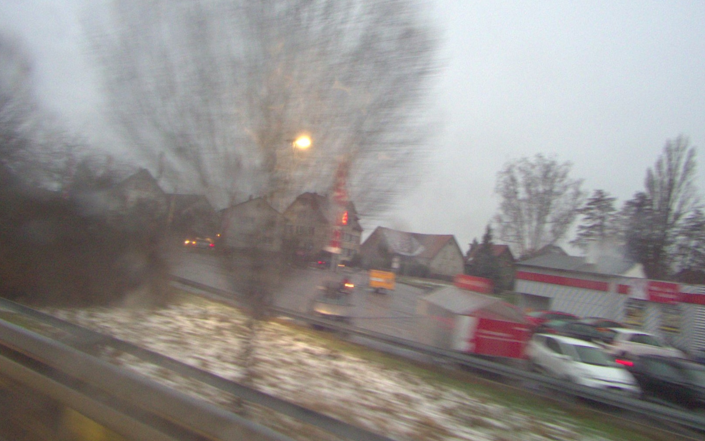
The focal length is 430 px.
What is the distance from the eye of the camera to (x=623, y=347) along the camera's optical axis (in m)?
20.4

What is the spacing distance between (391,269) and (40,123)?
2938 cm

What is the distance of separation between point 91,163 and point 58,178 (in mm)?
2792

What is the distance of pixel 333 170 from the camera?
629 cm

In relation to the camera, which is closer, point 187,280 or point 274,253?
point 274,253

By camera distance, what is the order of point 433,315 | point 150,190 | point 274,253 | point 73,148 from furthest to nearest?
point 73,148, point 433,315, point 274,253, point 150,190

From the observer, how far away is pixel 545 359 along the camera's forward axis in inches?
569

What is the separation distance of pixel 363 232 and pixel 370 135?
1.70 m

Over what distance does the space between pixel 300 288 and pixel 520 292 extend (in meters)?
36.6

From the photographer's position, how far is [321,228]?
7.23m

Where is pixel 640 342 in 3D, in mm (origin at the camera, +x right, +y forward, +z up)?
(13620, 20418, -5587)

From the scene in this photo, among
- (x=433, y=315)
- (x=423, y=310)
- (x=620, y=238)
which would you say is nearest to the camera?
(x=433, y=315)

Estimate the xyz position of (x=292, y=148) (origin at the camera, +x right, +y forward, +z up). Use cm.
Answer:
(-82, 581, 93)

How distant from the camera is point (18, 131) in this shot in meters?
13.2

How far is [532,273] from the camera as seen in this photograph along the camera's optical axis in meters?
38.5

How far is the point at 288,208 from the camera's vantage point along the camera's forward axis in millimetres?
6069

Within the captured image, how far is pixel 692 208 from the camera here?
247 feet

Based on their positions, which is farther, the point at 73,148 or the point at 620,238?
the point at 620,238

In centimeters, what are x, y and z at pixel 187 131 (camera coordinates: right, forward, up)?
(-193, 503, 99)

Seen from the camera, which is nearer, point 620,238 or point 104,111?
point 104,111

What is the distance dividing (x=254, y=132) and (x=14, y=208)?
58.1ft

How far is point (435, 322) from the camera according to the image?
19.1 m

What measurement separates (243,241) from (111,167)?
19.9 m
